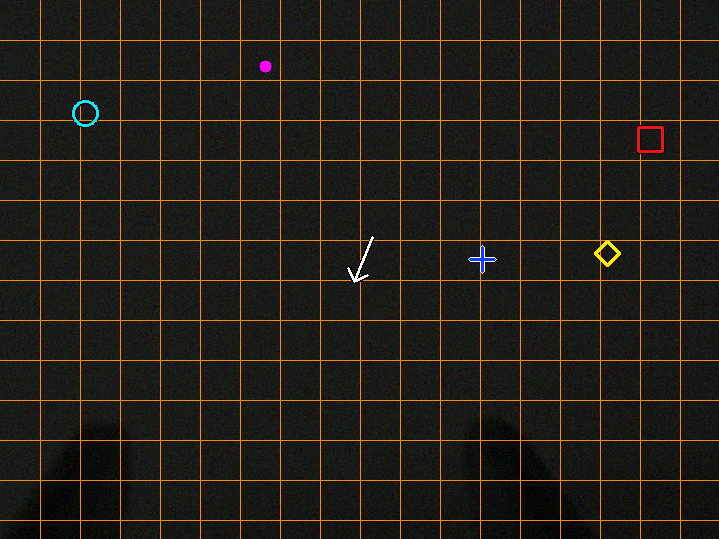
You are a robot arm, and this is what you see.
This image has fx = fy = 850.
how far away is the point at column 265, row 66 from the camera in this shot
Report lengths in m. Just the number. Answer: 0.370
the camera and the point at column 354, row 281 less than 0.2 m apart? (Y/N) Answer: N
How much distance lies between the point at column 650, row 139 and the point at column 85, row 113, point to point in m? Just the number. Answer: 0.263
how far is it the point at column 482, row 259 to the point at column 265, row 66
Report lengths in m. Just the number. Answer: 0.140
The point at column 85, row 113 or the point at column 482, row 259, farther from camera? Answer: point at column 482, row 259
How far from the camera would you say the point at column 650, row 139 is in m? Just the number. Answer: 0.418
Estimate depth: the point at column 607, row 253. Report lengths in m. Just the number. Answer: 0.433
